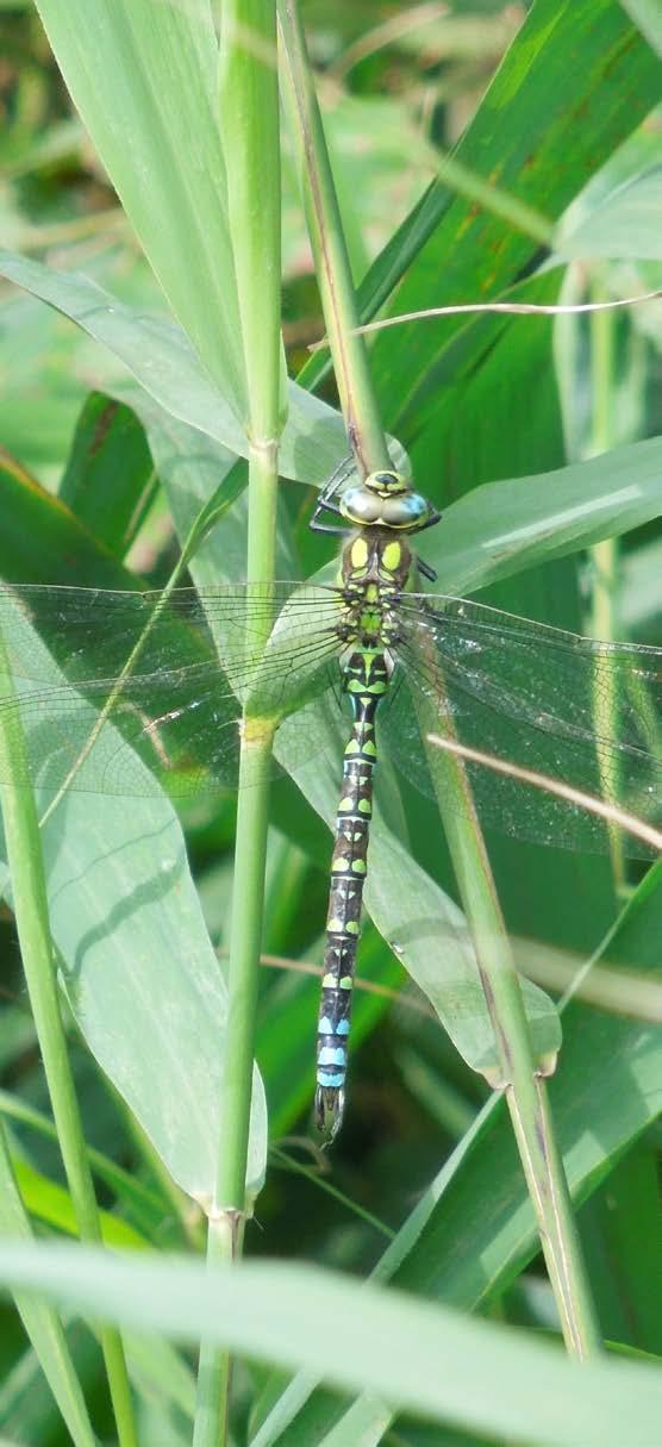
nearest pick (the surface at (143, 14), the green reed stem at (606, 547)): the surface at (143, 14)
the surface at (516, 83) camera range: 16.2 centimetres
measured depth of the surface at (148, 1079): 15.3 centimetres
the surface at (213, 288) z distance from camera: 14.8 centimetres
the surface at (516, 83) → the green reed stem at (606, 547) length: 6.2 centimetres
